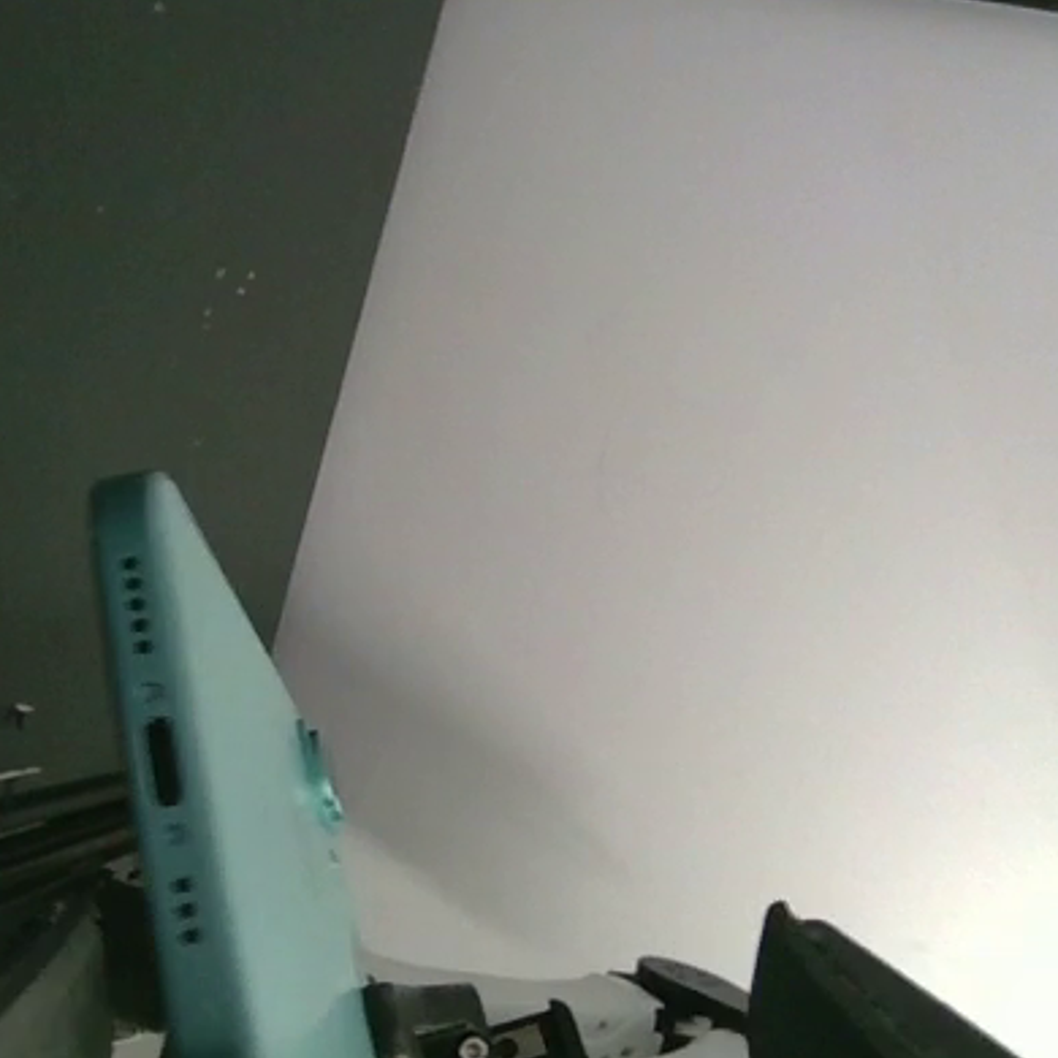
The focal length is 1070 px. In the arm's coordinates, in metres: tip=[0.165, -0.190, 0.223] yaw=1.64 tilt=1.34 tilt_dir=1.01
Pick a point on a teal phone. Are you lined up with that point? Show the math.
Teal phone: pixel (272, 1034)
Where the gripper would land, going straight down: (197, 895)
Gap right in the picture: about -0.009 m, ignoring height (the point only appears right of the landing spot because of the viewpoint)
Gap up in the picture: about -0.009 m
Picture right, in the arm's axes = (cos(yaw), sin(yaw)) = (cos(1.64), sin(1.64)) = (-0.069, 0.998)
Picture up, in the arm's axes = (-sin(yaw), cos(yaw)) = (-0.998, -0.069)
Move = gap right * picture right + gap up * picture up = -0.009 * (-0.069, 0.998) + (-0.009) * (-0.998, -0.069) = (0.010, -0.008) m
Goal = tip + move = (0.165, -0.190) + (0.010, -0.008) = (0.175, -0.198) m
Length of the move = sqrt(0.010^2 + (-0.008)^2) = 0.013 m
Lined up (within 0.02 m)? 0.013 < 0.02, so yes
